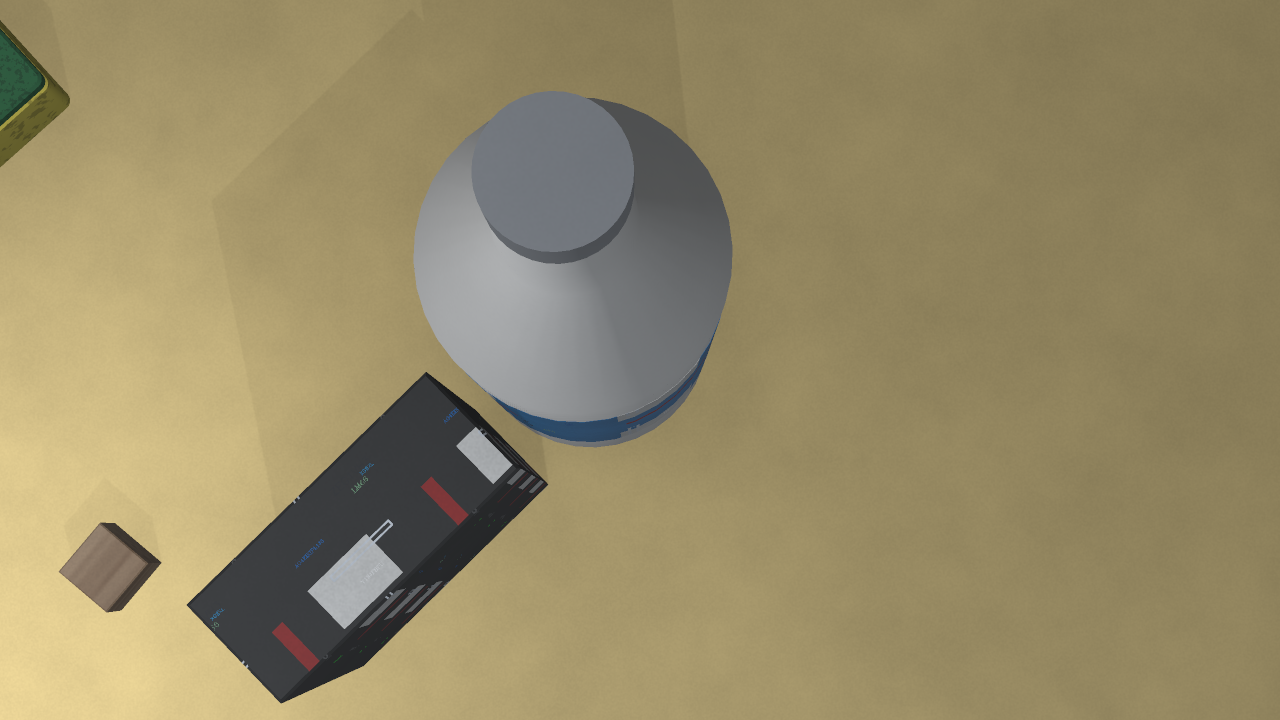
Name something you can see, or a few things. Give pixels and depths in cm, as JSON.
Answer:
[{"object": "block", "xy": [110, 567], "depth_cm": 66.6}]

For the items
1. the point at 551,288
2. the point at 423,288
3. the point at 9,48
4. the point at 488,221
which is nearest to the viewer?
the point at 488,221

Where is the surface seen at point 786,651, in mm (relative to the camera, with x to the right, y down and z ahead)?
(47, 93, 683)

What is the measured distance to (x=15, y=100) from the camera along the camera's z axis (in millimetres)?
662

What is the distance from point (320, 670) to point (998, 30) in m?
0.316

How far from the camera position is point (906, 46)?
2.296 ft

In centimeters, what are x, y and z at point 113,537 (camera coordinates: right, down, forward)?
(-16.5, 5.6, 66.7)

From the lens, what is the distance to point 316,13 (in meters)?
0.701

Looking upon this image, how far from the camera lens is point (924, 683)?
683 millimetres

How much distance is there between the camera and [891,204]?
2.282ft

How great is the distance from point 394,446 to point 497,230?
0.495 ft

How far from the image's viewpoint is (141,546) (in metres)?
0.684

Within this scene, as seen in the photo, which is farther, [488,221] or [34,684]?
[34,684]

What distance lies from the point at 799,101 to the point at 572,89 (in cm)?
7.5

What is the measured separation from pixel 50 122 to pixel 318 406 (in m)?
0.128

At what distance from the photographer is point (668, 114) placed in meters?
0.698

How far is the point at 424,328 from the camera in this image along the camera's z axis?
69.2 cm

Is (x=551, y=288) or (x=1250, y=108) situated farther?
(x=1250, y=108)
